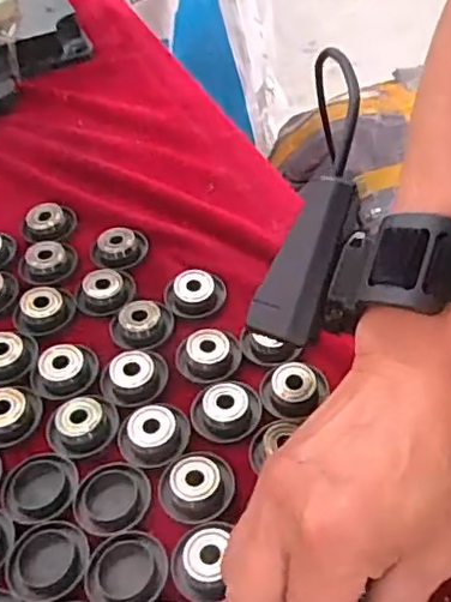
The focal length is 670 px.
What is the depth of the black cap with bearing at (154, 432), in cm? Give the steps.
Edge pixels: (118, 436), (190, 436)
True span: about 3.4 cm
Span in pixels = 190 - 118 = 72 px
Distance from the camera = focal length * true span / span in pixels = 670 * 3.4 / 72 = 31.6 cm
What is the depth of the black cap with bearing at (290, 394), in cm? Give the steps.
Edge pixels: (260, 390), (329, 390)
True span: about 3.4 cm
Span in pixels = 329 - 260 = 69 px
Distance from the camera = focal length * true span / span in pixels = 670 * 3.4 / 69 = 33.0 cm
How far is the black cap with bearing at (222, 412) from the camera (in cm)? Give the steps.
Edge pixels: (190, 412), (262, 412)
True span: about 3.4 cm
Span in pixels = 262 - 190 = 72 px
Distance from the camera = focal length * true span / span in pixels = 670 * 3.4 / 72 = 31.6 cm
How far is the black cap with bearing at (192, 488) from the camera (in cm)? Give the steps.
Edge pixels: (158, 488), (235, 488)
True span: about 3.4 cm
Span in pixels = 235 - 158 = 77 px
Distance from the camera = focal length * true span / span in pixels = 670 * 3.4 / 77 = 29.6 cm
